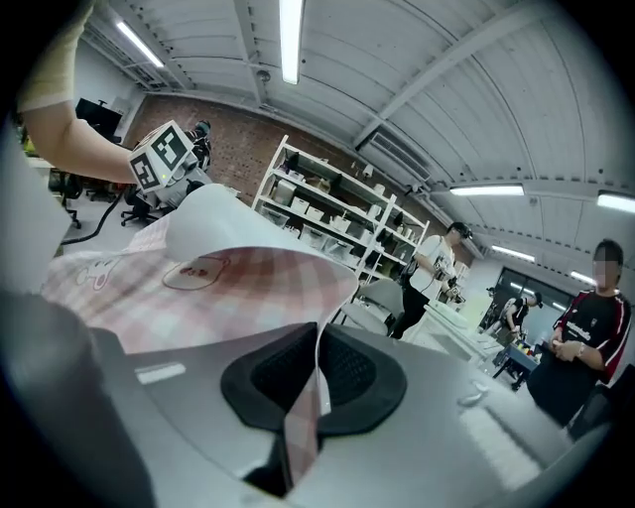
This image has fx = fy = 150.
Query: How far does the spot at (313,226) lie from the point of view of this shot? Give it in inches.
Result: 98.4
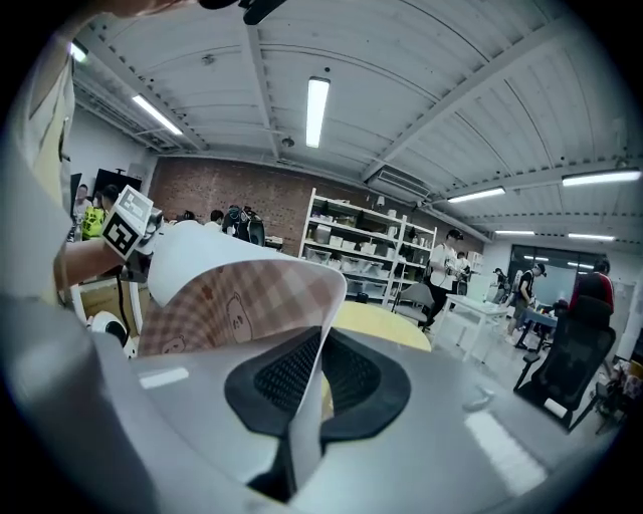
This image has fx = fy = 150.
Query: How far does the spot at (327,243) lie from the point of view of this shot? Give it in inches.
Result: 109.3
